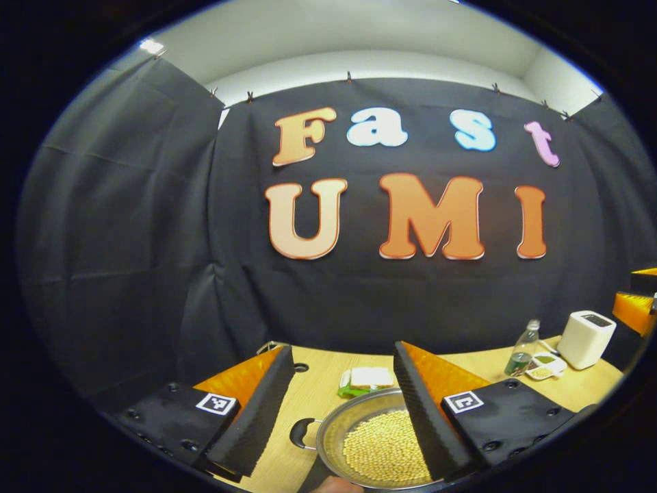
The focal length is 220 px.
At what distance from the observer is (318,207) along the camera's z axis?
0.715 meters

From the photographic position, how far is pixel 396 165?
0.628 m

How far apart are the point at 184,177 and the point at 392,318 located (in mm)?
983

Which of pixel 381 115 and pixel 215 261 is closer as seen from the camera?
pixel 381 115

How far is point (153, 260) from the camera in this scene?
559 mm

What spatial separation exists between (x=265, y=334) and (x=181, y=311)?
369 mm

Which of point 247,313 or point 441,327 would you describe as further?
point 247,313

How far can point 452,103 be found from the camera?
0.568 m

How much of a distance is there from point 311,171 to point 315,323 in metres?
0.608

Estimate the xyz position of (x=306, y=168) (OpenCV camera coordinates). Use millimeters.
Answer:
(-77, -310, 717)

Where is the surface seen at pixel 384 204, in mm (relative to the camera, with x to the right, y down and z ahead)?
(173, -148, 647)

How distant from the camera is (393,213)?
2.084ft

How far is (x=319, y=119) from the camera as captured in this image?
0.692 m

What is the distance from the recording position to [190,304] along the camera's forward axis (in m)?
0.688

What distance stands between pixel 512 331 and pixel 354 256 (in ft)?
2.211

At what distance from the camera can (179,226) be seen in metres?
0.686
